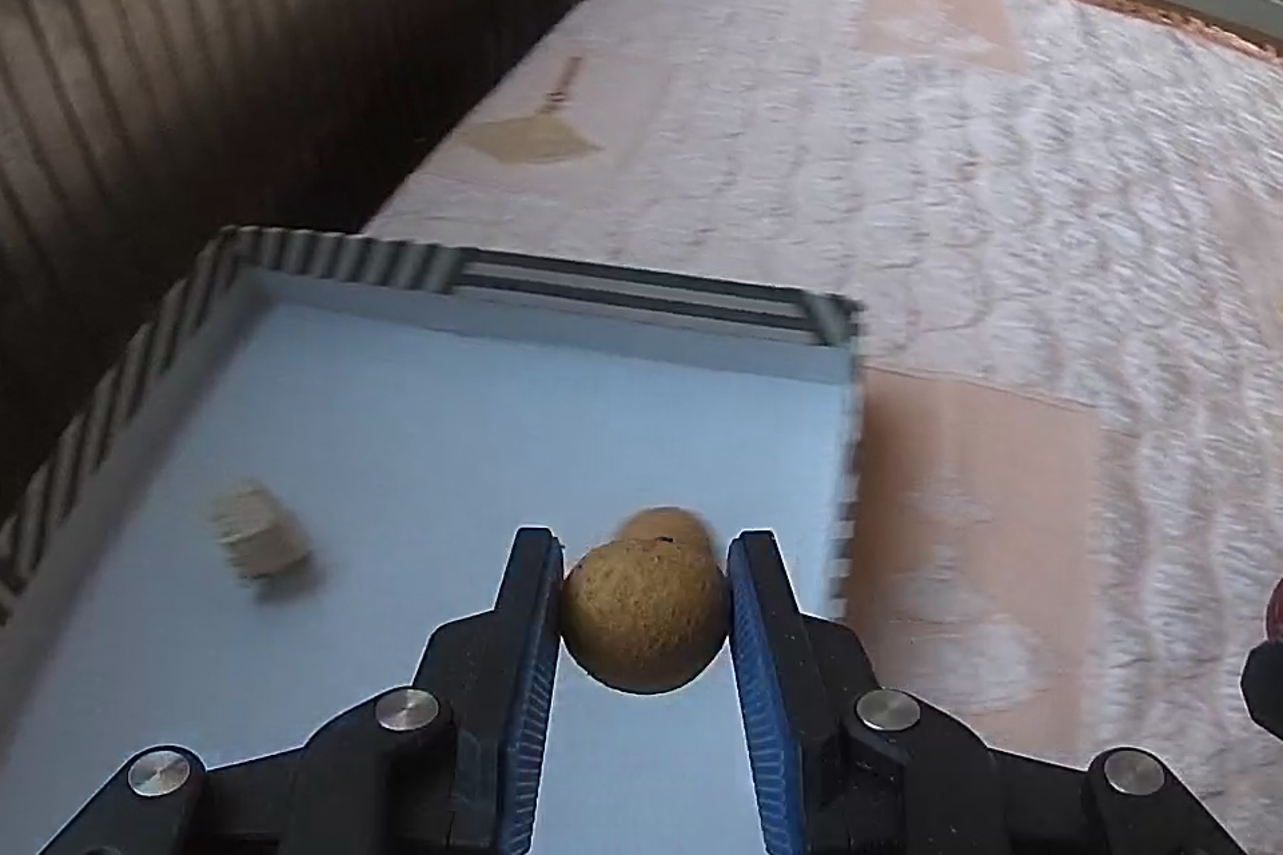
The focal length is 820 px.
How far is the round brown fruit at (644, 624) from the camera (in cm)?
11.6
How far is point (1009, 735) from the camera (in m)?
0.176
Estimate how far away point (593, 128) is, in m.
0.373
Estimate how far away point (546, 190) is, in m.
0.340
